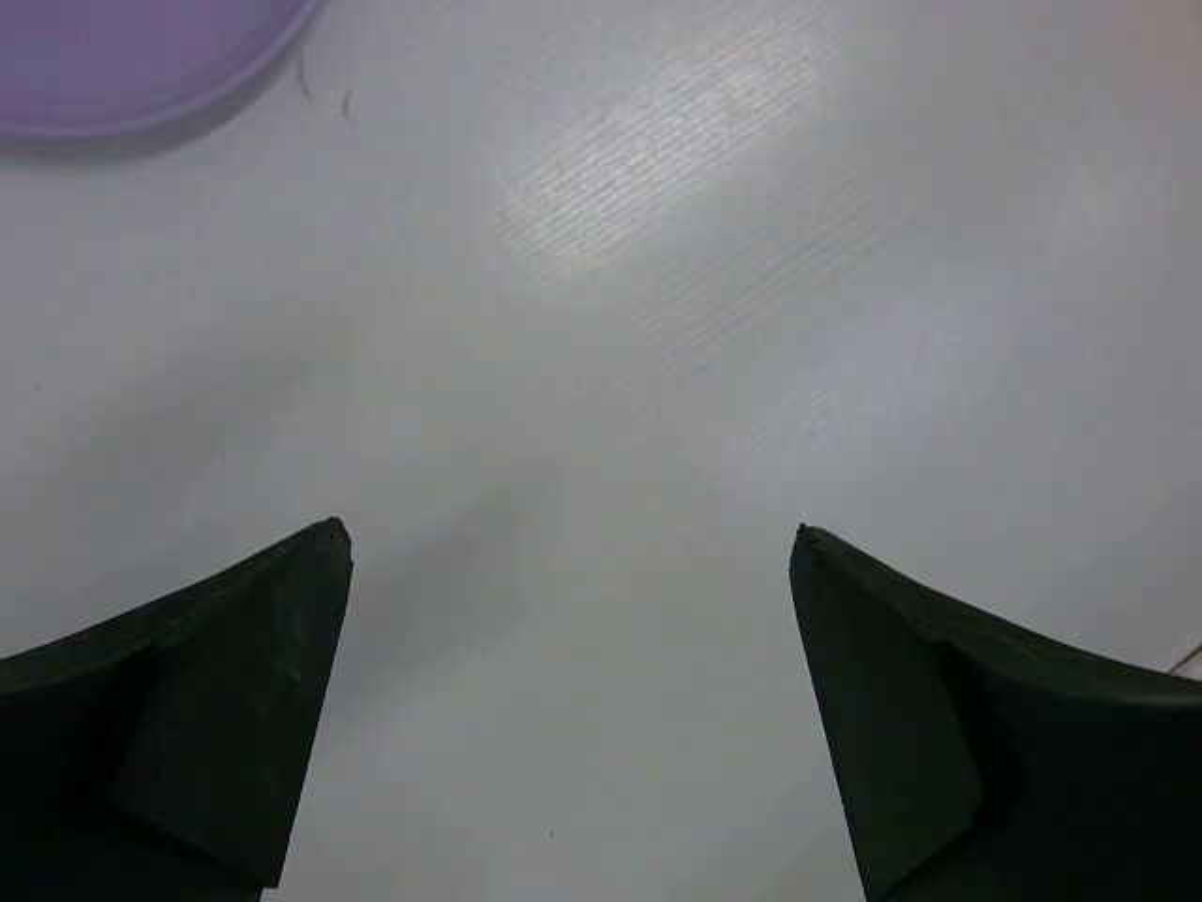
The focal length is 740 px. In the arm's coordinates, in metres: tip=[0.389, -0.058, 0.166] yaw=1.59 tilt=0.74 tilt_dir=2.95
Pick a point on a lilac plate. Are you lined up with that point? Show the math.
Lilac plate: pixel (89, 66)
Spot straight below the gripper: (520, 441)
Offset right in the picture ~ -0.138 m
Offset up in the picture ~ 0.130 m
Picture right, in the arm's axes = (cos(yaw), sin(yaw)) = (cos(1.59), sin(1.59)) = (-0.019, 1.000)
Picture up, in the arm's axes = (-sin(yaw), cos(yaw)) = (-1.000, -0.019)
Move = offset right * picture right + offset up * picture up = -0.138 * (-0.019, 1.000) + 0.130 * (-1.000, -0.019) = (-0.127, -0.140) m
Target = tip + move = (0.389, -0.058) + (-0.127, -0.140) = (0.262, -0.198) m
Length of the move = sqrt((-0.127)**2 + (-0.140)**2) = 0.189 m
Lined up (within 0.02 m)? 0.189 >= 0.02, so no
